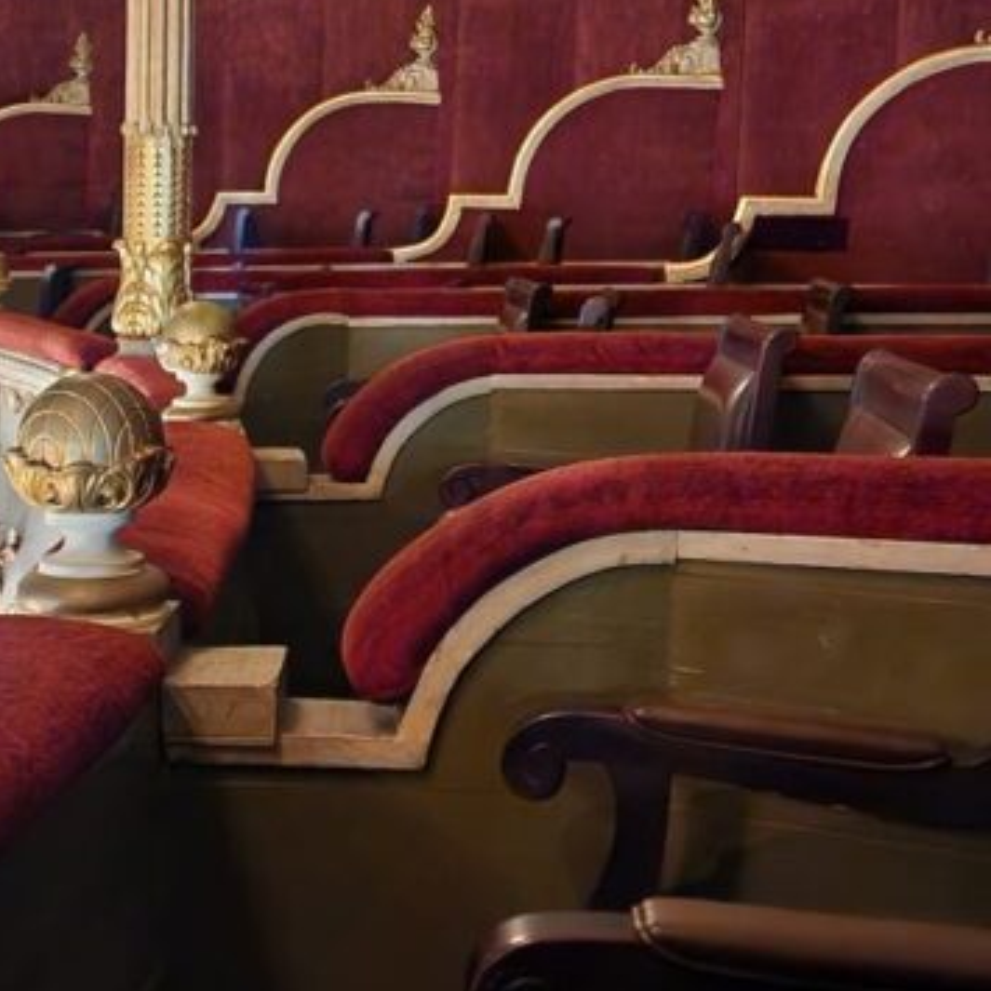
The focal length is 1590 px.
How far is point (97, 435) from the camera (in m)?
1.695
